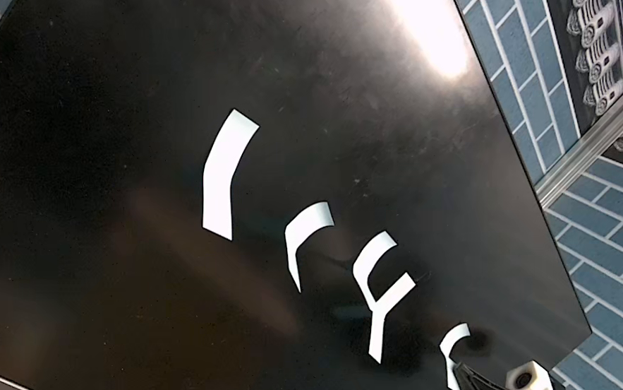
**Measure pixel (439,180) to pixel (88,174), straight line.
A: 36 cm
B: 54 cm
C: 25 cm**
C

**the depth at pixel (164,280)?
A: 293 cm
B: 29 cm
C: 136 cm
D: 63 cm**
B

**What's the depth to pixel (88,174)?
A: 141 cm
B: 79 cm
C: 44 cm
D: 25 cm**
D

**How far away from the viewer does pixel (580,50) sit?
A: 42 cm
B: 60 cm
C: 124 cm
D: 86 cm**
D

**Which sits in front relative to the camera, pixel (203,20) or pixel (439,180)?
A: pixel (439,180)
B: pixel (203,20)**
B

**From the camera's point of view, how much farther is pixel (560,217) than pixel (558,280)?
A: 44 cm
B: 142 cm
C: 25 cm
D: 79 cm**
A

